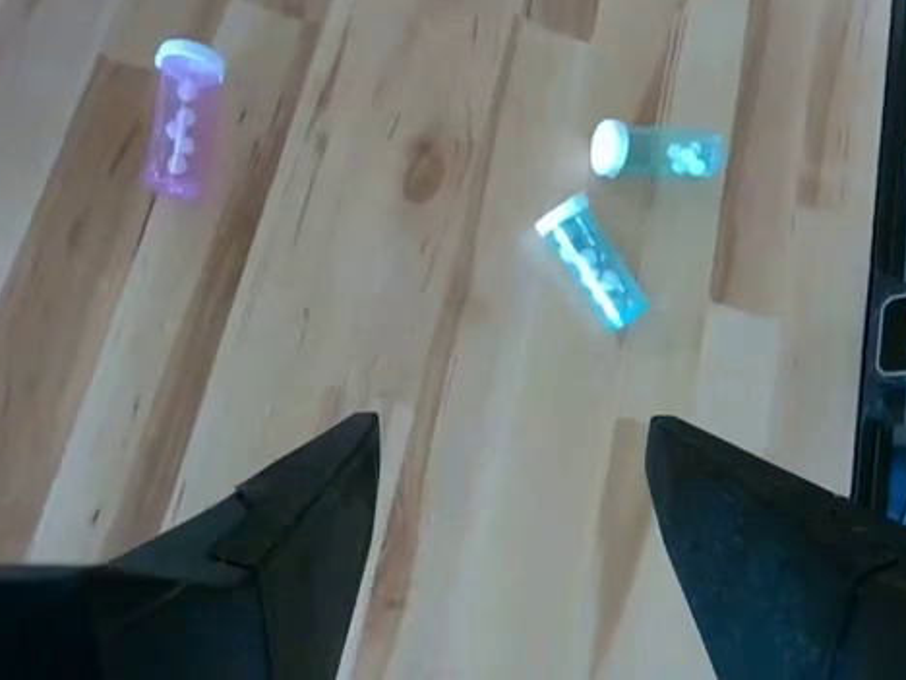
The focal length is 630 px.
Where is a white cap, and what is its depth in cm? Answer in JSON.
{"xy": [608, 148], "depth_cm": 30.6}
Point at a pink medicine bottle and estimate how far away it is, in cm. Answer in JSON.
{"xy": [190, 66], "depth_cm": 26.8}
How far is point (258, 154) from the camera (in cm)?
28.4
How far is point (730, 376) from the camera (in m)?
0.315
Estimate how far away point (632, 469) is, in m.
0.295
